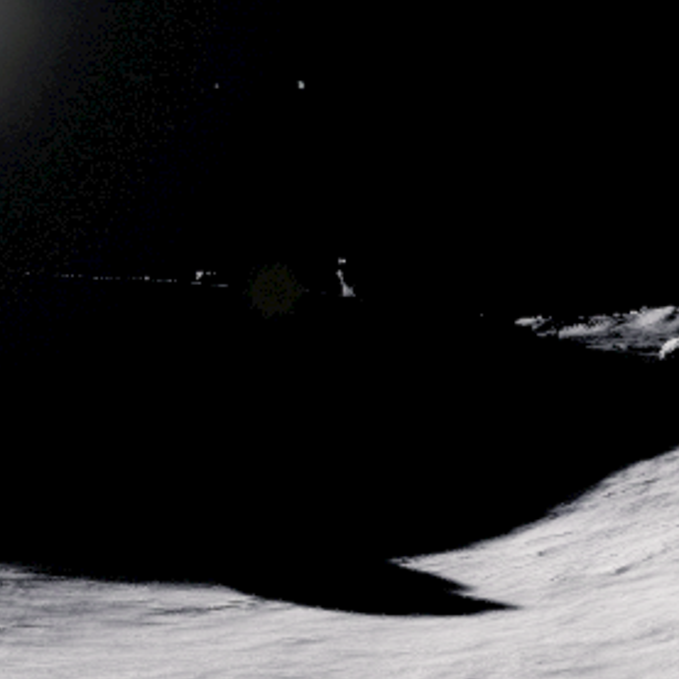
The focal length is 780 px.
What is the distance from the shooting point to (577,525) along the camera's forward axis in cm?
2671

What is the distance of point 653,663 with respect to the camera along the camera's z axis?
10.0 metres

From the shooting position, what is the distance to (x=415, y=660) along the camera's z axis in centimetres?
1202

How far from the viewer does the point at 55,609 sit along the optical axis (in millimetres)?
18676

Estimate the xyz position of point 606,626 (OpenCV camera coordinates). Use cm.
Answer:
(478, 517, 1318)

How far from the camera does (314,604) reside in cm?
1914

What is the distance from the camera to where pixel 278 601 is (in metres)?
19.8

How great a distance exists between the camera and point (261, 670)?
11950 millimetres

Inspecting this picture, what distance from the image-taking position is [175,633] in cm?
1600

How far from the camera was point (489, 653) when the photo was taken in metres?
11.9

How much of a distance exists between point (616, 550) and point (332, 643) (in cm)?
1137

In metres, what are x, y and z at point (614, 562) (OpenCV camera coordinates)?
(7.52, 6.18, 20.26)

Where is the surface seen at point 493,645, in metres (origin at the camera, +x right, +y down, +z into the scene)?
(2.61, 5.17, 12.49)
